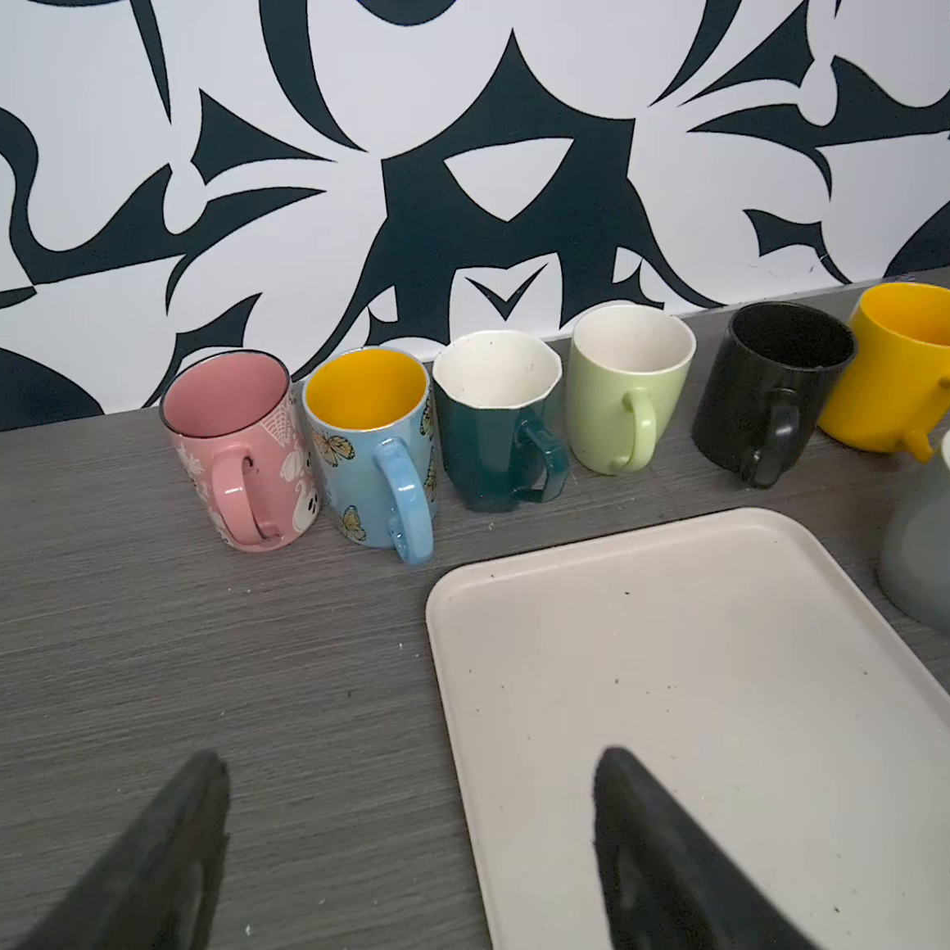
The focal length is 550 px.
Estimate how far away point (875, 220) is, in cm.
59.1
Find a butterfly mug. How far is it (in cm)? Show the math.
Location: (364, 397)
Edge pixels: (316, 468), (434, 449)
Span in pixels = sqrt((434 - 316)**2 + (468 - 449)**2) = 120 px
Actual span ~ 8.0 cm
Distance = focal length * actual span / span in pixels = 550 * 8.0 / 120 = 36.7 cm
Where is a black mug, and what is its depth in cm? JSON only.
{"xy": [736, 427], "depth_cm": 41.3}
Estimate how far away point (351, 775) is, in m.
0.312
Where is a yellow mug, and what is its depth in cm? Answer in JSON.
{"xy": [927, 363], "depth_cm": 37.2}
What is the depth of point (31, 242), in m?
0.482
